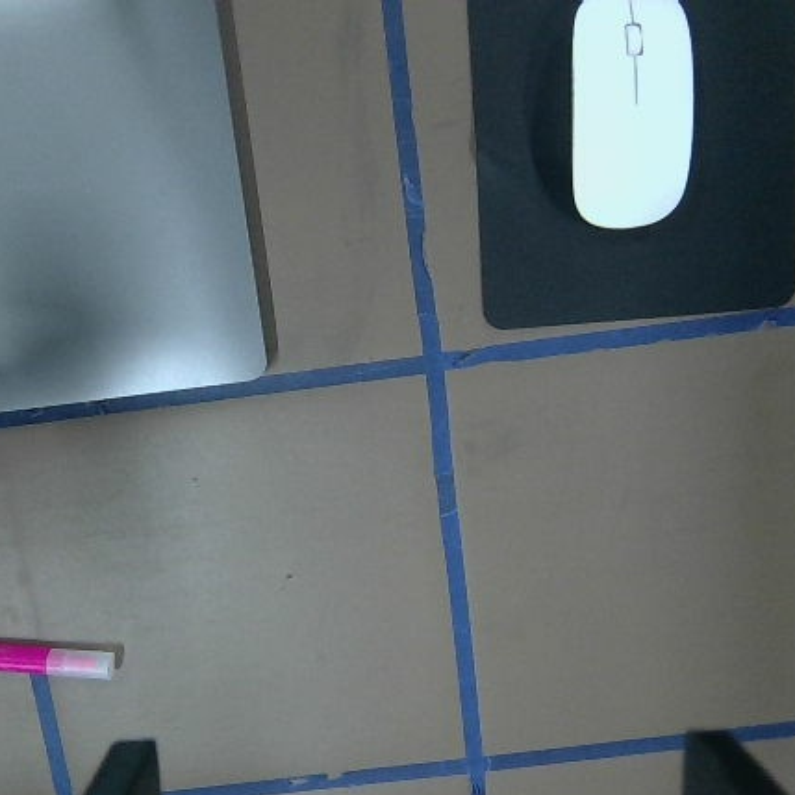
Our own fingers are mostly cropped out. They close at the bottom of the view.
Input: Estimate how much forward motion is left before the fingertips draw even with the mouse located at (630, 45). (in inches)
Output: Approximately 10.7 inches.
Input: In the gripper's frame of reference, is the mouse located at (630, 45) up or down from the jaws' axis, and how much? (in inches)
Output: Up by 8.9 inches.
